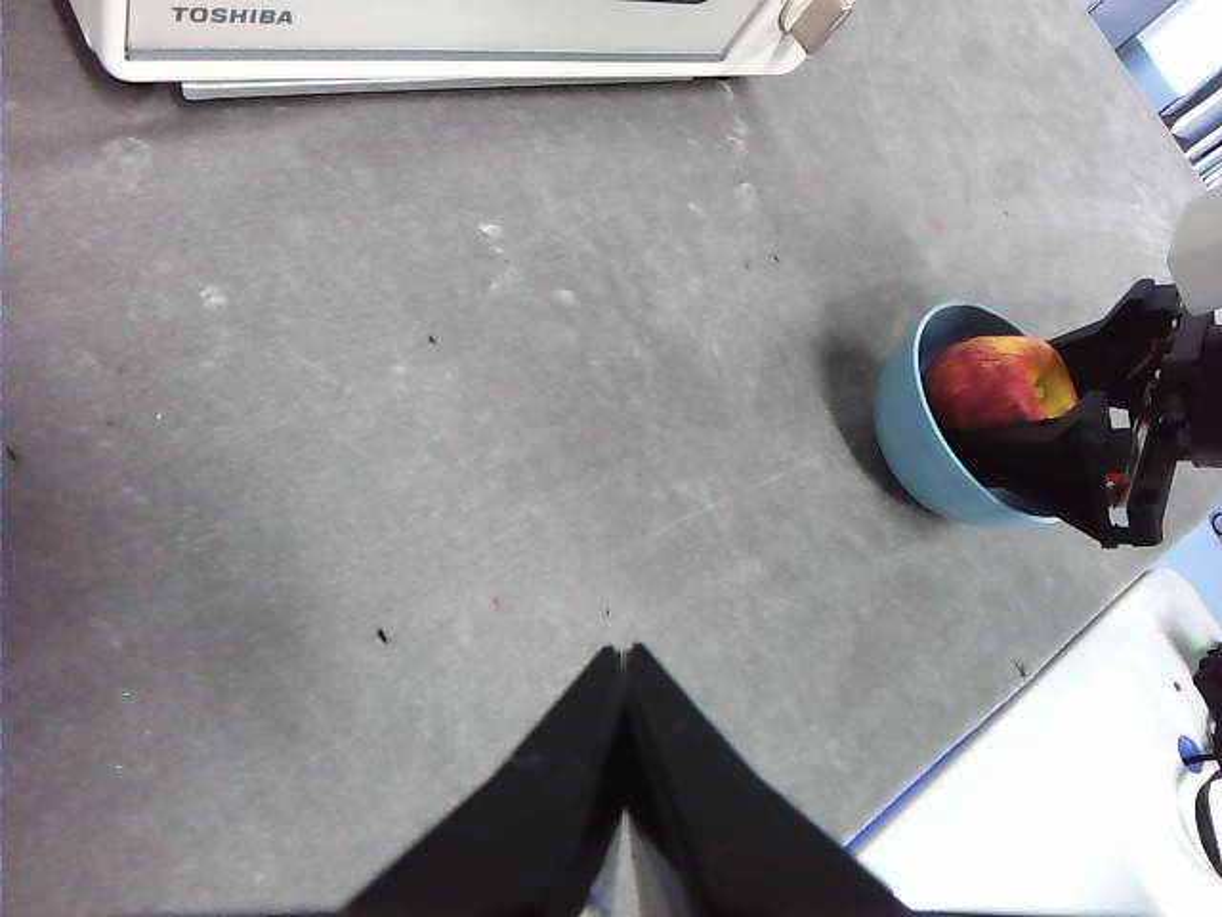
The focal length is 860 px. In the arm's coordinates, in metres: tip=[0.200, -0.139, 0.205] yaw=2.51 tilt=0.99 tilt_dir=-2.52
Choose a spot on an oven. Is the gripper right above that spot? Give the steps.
Oven: pixel (442, 29)
Going straight down, the gripper lands at: (365, 854)
Gap right in the image ≈ -0.030 m (measured parallel to the ground, though from here the point appears right of the landing spot)
Gap up in the image ≈ 0.302 m
Image right, in the arm's axes = (cos(yaw), sin(yaw)) = (cos(2.51), sin(2.51)) = (-0.807, 0.590)
Image up, in the arm's axes = (-sin(yaw), cos(yaw)) = (-0.590, -0.807)
Move = gap right * image right + gap up * image up = -0.030 * (-0.807, 0.590) + 0.302 * (-0.590, -0.807) = (-0.154, -0.261) m
New position = tip + move = (0.200, -0.139) + (-0.154, -0.261) = (0.046, -0.400) m
Length of the move = sqrt((-0.154)^2 + (-0.261)^2) = 0.303 m
Lined up (within 0.02 m)? 0.303 >= 0.02, so no
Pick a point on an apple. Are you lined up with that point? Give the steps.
Apple: pixel (993, 379)
Going straight down, the gripper lands at: (365, 854)
Gap right in the image ≈ 0.244 m
Gap up in the image ≈ 0.209 m
Image right, in the arm's axes = (cos(yaw), sin(yaw)) = (cos(2.51), sin(2.51)) = (-0.807, 0.590)
Image up, in the arm's axes = (-sin(yaw), cos(yaw)) = (-0.590, -0.807)
Move = gap right * image right + gap up * image up = 0.244 * (-0.807, 0.590) + 0.209 * (-0.590, -0.807) = (-0.320, -0.025) m
New position = tip + move = (0.200, -0.139) + (-0.320, -0.025) = (-0.120, -0.164) m
Length of the move = sqrt((-0.320)^2 + (-0.025)^2) = 0.321 m
Lined up (within 0.02 m)? 0.321 >= 0.02, so no
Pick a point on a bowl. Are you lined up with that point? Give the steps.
Bowl: pixel (907, 430)
Going straight down, the gripper lands at: (365, 854)
Gap right in the image ≈ 0.216 m
Gap up in the image ≈ 0.191 m
Image right, in the arm's axes = (cos(yaw), sin(yaw)) = (cos(2.51), sin(2.51)) = (-0.807, 0.590)
Image up, in the arm's axes = (-sin(yaw), cos(yaw)) = (-0.590, -0.807)
Move = gap right * image right + gap up * image up = 0.216 * (-0.807, 0.590) + 0.191 * (-0.590, -0.807) = (-0.287, -0.027) m
New position = tip + move = (0.200, -0.139) + (-0.287, -0.027) = (-0.087, -0.166) m
Length of the move = sqrt((-0.287)^2 + (-0.027)^2) = 0.288 m
Lined up (within 0.02 m)? 0.288 >= 0.02, so no
